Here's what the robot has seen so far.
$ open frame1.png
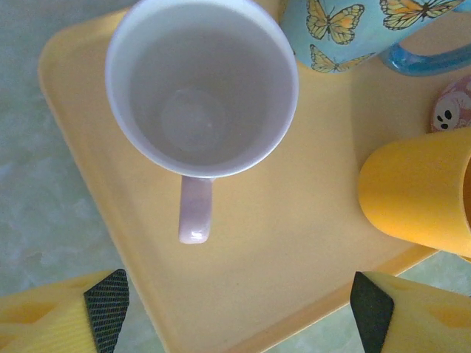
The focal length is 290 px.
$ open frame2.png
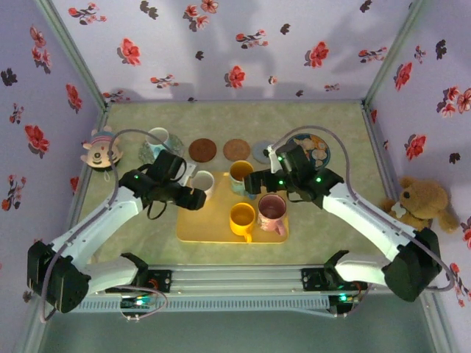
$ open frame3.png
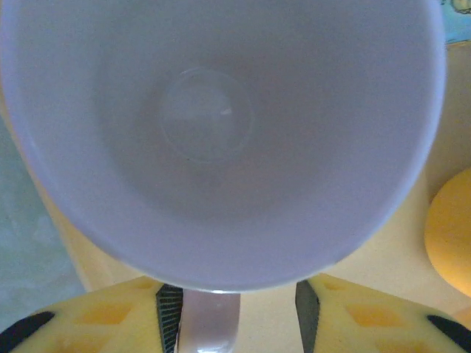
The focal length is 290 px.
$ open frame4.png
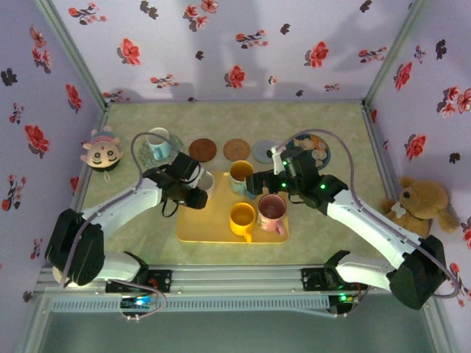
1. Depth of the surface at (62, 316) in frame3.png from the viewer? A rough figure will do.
6 cm.
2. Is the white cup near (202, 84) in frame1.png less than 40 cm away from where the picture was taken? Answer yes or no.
Yes.
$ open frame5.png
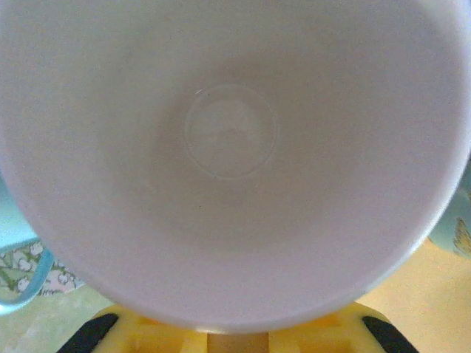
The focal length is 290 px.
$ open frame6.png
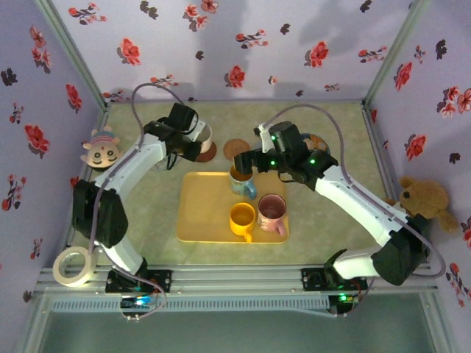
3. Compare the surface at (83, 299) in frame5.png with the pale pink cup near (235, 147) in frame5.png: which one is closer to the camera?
The pale pink cup near (235, 147) in frame5.png.
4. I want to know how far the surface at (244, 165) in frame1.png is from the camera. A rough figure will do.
12 cm.
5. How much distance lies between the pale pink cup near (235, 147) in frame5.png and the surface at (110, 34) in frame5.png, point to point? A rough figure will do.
8 cm.
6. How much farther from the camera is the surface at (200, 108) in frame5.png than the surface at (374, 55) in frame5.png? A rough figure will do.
8 cm.
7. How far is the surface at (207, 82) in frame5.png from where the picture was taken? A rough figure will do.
13 cm.
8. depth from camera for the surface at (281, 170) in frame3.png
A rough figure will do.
10 cm.
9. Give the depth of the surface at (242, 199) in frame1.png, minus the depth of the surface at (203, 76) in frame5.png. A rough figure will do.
10 cm.
